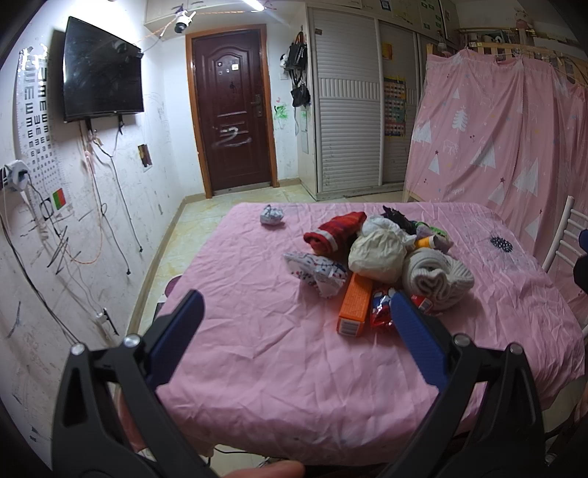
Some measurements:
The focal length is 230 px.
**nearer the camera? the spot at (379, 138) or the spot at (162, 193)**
The spot at (162, 193)

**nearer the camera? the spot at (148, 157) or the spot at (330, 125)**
The spot at (148, 157)

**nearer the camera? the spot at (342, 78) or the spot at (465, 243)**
The spot at (465, 243)

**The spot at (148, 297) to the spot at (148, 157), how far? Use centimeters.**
About 114 cm

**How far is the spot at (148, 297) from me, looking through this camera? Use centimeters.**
About 121 cm

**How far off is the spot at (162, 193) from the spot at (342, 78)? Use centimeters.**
About 200 cm

